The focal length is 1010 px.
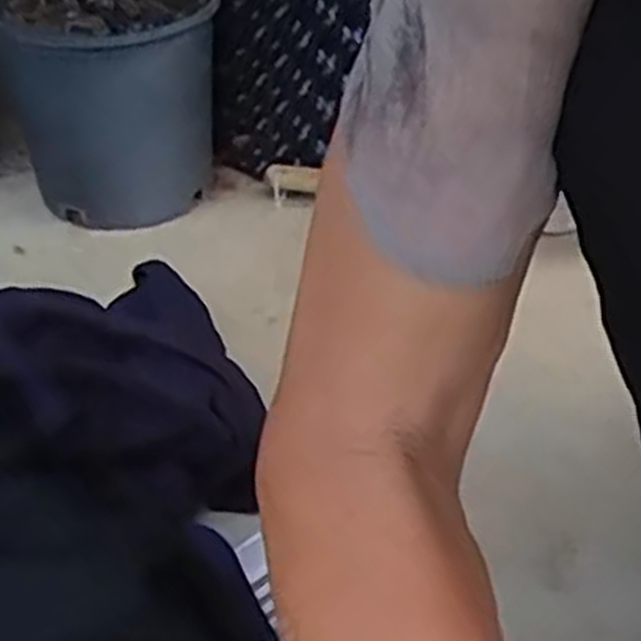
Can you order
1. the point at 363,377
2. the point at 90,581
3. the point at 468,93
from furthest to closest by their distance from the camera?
1. the point at 90,581
2. the point at 363,377
3. the point at 468,93

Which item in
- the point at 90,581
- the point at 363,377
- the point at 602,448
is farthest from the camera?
the point at 602,448

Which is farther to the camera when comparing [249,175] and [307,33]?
[249,175]

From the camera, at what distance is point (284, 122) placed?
3.546 ft

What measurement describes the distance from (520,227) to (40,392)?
407 mm

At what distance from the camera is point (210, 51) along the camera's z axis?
1033 mm

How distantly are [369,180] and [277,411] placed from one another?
0.10m

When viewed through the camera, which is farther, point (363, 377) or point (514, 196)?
point (363, 377)

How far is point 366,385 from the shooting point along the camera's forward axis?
0.31 m

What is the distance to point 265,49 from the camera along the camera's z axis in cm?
104.5

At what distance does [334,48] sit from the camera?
1.02m

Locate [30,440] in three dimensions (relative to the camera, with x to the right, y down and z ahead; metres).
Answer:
(-0.168, 0.069, 0.582)

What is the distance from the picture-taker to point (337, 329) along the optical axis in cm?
31.7

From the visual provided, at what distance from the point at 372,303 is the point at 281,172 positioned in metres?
0.81

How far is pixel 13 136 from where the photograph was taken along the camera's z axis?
120.2 cm

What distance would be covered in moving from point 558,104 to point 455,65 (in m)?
0.03

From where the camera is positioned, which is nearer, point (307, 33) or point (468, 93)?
point (468, 93)

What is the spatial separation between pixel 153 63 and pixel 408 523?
2.443 ft

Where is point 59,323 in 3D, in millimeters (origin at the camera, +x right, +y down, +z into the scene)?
(-175, 2, 674)

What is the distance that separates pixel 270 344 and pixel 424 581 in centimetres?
58.1

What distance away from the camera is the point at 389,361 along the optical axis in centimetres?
30.7

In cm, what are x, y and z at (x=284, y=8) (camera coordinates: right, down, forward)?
(-3.6, -30.9, 101.0)

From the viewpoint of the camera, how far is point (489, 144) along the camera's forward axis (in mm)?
256
